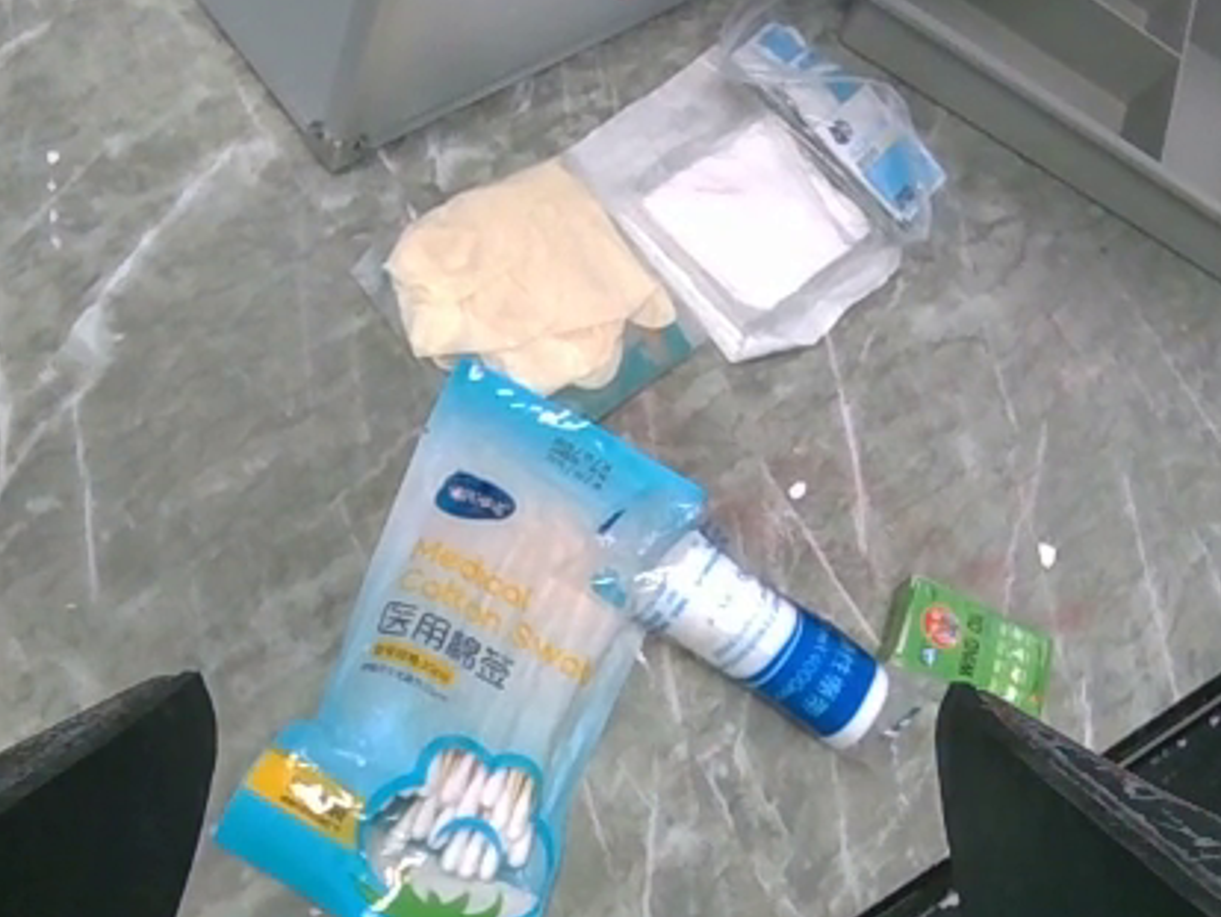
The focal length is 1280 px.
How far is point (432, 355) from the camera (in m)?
0.410
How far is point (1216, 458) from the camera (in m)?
0.532
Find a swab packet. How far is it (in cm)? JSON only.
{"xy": [402, 797], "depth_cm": 34.9}
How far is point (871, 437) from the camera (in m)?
0.469
